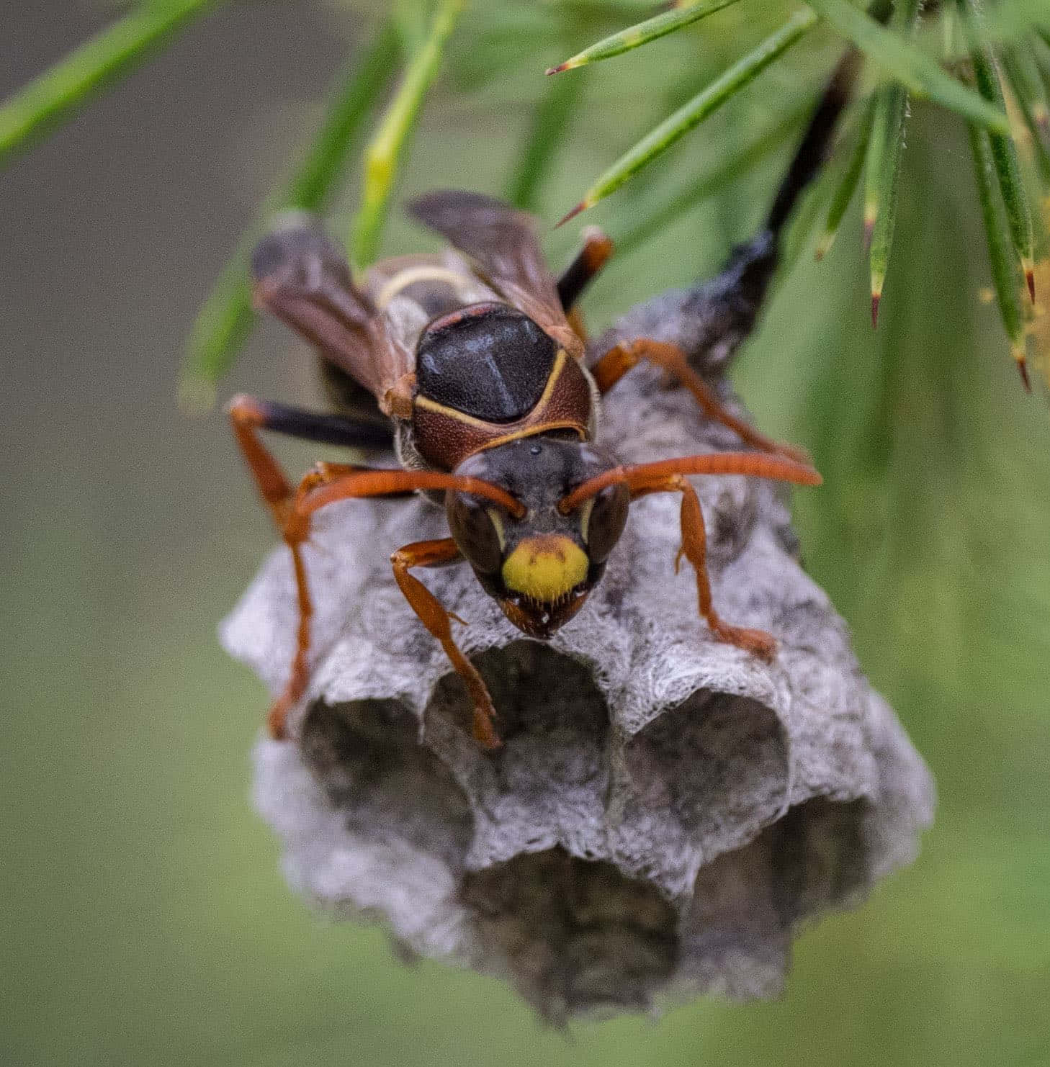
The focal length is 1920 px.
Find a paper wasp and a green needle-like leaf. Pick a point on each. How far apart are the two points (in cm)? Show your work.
Paper wasp: at (496, 407), depth ~ 3.7 cm
Green needle-like leaf: at (298, 193), depth ~ 4.2 cm
Gap across the image ~ 0.7 cm
Depth gap = 4.2 - 3.7 = 0.5 cm
Distance = sqrt(gap across the image**2 + depth gap**2) = sqrt(0.7**2 + 0.5**2) = 0.9 cm
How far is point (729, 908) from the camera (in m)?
0.037
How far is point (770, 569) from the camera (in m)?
0.038
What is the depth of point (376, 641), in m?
0.037
